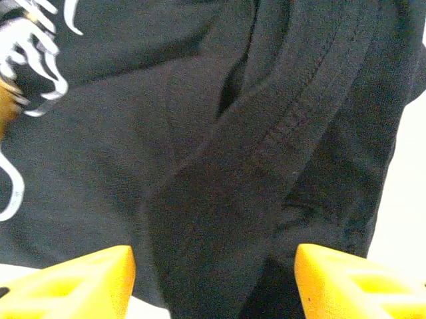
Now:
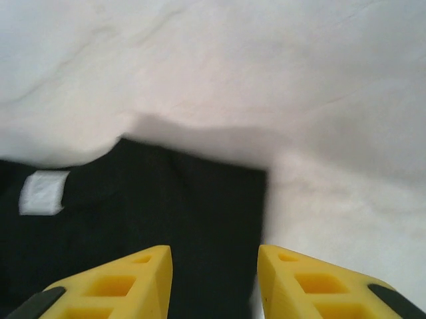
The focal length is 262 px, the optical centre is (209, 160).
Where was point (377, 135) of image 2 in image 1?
out of view
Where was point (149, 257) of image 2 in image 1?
on the gripper
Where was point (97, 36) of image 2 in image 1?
out of view
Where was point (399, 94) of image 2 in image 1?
out of view
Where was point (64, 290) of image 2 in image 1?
on the gripper
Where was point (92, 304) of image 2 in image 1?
on the gripper
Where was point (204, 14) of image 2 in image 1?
out of view
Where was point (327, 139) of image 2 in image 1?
out of view
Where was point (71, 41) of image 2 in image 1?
out of view
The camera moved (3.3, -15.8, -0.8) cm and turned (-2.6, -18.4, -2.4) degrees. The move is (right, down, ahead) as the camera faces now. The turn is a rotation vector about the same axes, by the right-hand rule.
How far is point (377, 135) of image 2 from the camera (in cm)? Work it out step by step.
Same point in image 1: out of view, so can't triangulate
Estimated depth: about 11.9 cm
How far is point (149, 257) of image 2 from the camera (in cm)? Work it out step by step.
Same point in image 1: it moves with the camera, so can't triangulate
Estimated depth: about 8.0 cm
